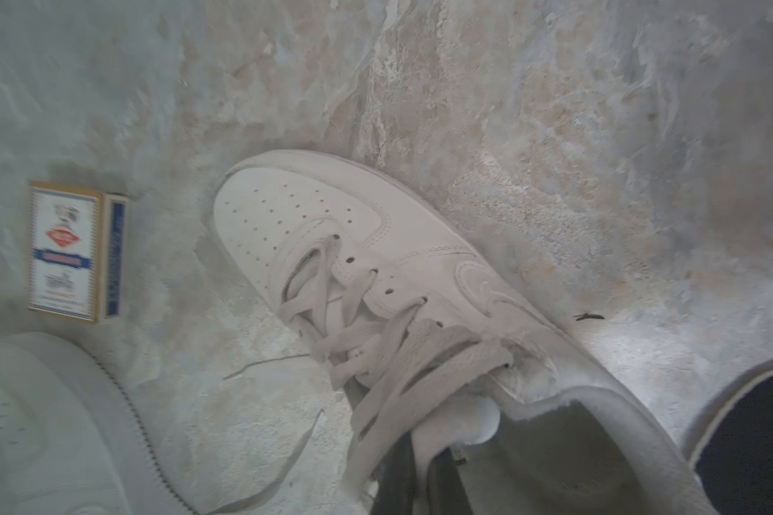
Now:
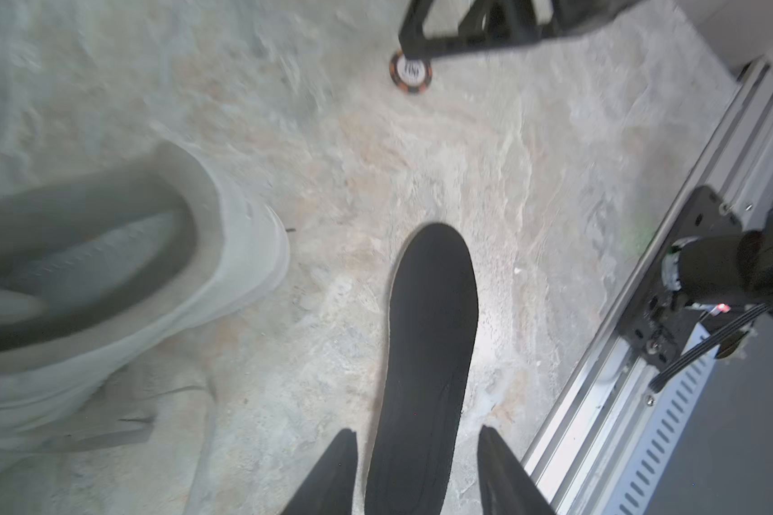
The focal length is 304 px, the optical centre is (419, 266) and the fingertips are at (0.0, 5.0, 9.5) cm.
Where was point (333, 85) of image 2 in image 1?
[721, 131]
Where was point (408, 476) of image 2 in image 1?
out of view
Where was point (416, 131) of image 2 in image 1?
out of view
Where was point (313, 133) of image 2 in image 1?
[667, 199]
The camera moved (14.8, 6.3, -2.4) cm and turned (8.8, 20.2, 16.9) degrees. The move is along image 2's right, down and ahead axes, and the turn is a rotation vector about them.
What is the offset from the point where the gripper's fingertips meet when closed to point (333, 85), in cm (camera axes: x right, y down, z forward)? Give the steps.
Match in image 1: (721, 131)
Lens distortion: small
Corrected for the turn = (721, 131) rotated by (-8.8, -20.2, -16.9) degrees = (519, 157)
Parallax in x = 519 - 333 = 186 px
Pixels from centre = 519 - 419 = 100 px
Depth = (focal length * move right - pixels from centre * move ahead) / parallax = (304 * 14.8 - 100 * (-2.4)) / 186 = (4499.2 - (-240)) / 186 = 4739.2 / 186 = 25.5 cm
Right of the camera: about -7.2 cm
Down from the camera: about -14.3 cm
Offset = (right, down, depth) - fingertips = (-7.2, -14.3, 25.5) - (0.0, 5.0, 9.5) = (-7.2, -19.3, 16.0) cm
Between the fingers? no
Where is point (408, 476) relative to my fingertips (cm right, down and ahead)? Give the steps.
Match in image 1: out of view, so can't triangulate
Depth: about 23.1 cm
Right of the camera: about -0.8 cm
Down from the camera: about 15.0 cm
Offset = (right, down, depth) - fingertips = (-0.8, 15.0, 23.1) - (0.0, 5.0, 9.5) = (-0.8, 10.0, 13.6) cm
Between the fingers? no
